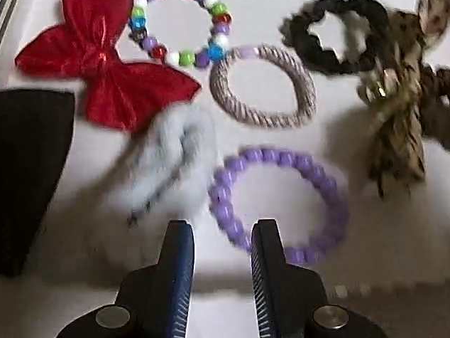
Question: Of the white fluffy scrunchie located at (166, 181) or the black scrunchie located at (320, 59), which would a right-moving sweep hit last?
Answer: The black scrunchie.

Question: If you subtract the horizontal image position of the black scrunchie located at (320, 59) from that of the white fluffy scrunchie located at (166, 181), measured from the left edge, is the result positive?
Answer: No.

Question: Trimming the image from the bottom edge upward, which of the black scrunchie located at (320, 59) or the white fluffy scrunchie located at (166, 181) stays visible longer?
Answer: The black scrunchie.

